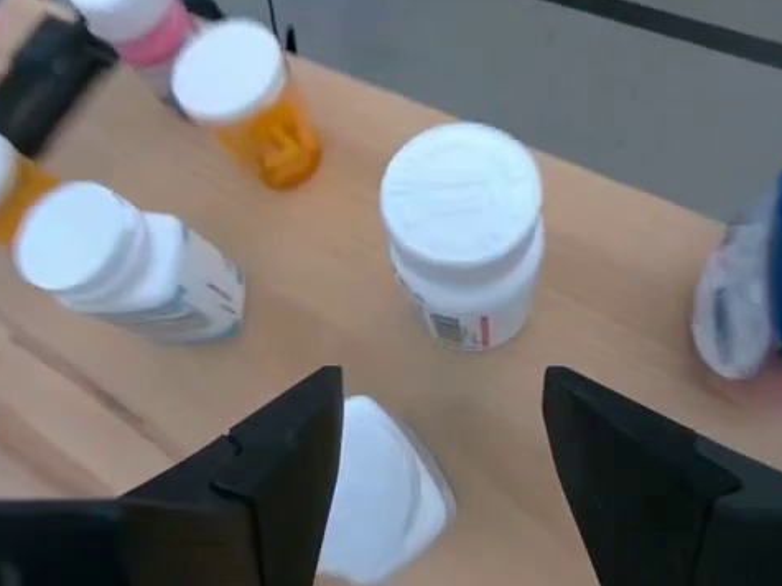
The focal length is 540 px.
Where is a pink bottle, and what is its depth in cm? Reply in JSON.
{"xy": [145, 22], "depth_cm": 23.1}
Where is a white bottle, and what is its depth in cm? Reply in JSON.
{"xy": [127, 267], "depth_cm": 17.8}
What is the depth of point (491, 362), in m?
0.223
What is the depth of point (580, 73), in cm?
132.5
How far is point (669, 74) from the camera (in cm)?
128.5
